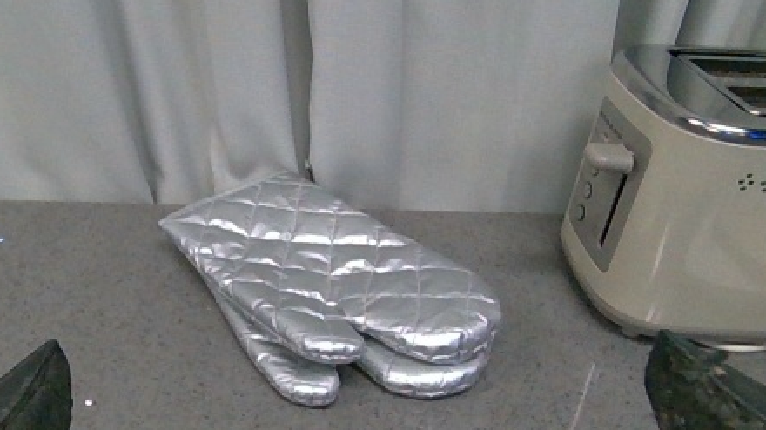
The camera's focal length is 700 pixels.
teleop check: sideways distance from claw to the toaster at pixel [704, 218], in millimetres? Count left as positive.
-271
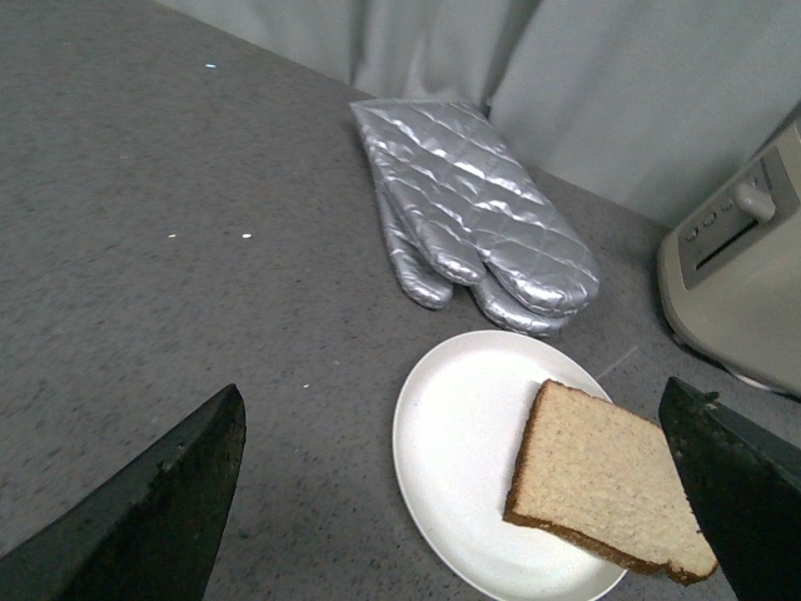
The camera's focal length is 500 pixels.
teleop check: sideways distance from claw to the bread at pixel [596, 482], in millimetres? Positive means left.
-125
